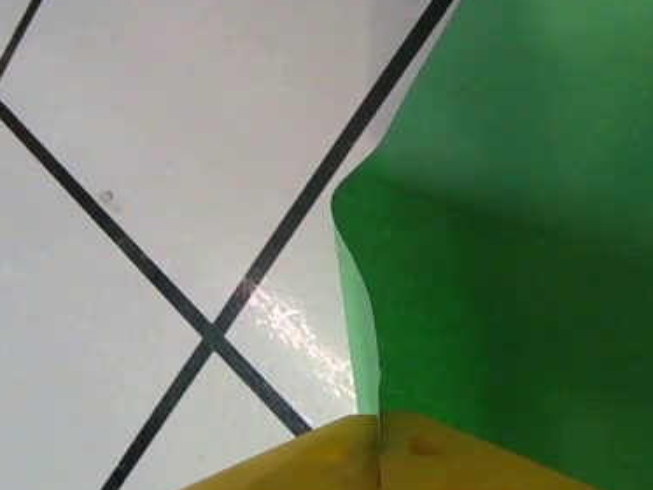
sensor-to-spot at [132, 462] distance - 7 in
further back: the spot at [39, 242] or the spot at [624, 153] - the spot at [39, 242]
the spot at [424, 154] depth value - 5 in
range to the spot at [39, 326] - 7 in
